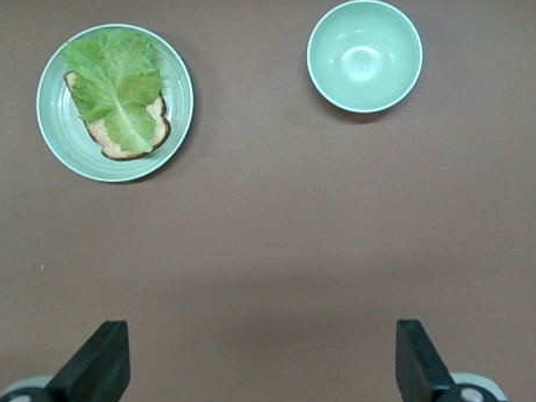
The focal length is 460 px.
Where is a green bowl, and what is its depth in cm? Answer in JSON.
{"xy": [365, 53], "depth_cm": 57.3}
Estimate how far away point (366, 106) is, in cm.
55.8
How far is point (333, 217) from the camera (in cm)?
57.8
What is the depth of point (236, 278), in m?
0.58
